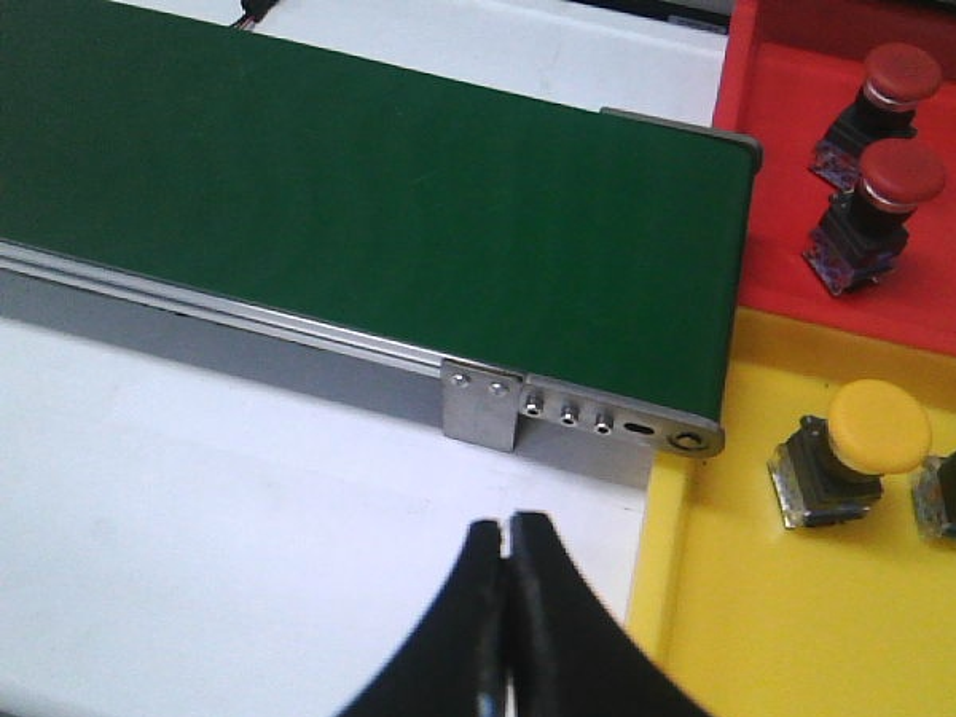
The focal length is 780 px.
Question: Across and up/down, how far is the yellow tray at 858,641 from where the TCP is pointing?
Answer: Right by 0.139 meters; down by 0.148 meters.

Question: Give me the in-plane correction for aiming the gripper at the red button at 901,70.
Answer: Right by 0.187 meters; up by 0.069 meters.

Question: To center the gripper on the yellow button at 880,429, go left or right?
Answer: Right.

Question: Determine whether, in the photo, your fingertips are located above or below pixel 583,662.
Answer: Above.

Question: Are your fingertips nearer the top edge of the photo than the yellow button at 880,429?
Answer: No.

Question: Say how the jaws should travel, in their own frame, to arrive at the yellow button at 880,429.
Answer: Right by 0.132 meters; down by 0.052 meters; forward by 0.164 meters.

